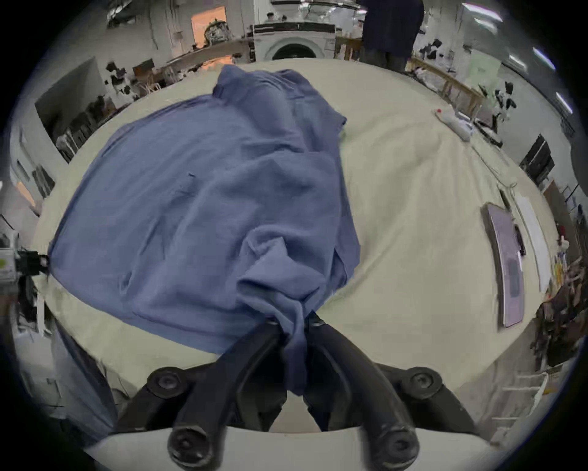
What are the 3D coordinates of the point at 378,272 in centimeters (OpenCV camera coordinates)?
(6.5, 2.9, 12.2)

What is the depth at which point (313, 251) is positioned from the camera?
16.8cm

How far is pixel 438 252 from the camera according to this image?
123 millimetres

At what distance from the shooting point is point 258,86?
0.678 ft

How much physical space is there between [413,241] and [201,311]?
224mm

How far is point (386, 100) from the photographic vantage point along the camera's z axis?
0.27m

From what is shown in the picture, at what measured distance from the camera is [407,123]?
0.738 ft

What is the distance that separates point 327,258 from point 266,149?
177mm

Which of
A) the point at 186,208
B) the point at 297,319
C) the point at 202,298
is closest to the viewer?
the point at 297,319

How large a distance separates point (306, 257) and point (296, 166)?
0.358 feet

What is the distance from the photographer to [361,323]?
0.359ft

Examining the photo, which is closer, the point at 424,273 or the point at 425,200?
the point at 424,273

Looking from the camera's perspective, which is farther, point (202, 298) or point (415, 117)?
point (415, 117)

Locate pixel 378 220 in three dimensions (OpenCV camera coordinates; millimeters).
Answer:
(73, -13, 140)

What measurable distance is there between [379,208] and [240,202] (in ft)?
0.51

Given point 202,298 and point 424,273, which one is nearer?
point 424,273

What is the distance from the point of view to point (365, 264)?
12.7 cm

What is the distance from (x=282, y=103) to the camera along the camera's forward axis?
0.678ft

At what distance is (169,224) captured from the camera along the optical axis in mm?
202

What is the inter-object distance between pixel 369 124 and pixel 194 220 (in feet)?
0.93

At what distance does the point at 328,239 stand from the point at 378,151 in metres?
0.13

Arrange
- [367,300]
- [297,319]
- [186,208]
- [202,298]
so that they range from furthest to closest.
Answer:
[186,208] → [202,298] → [297,319] → [367,300]

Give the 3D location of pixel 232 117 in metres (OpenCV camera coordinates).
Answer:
(-0.111, -0.215, 0.258)
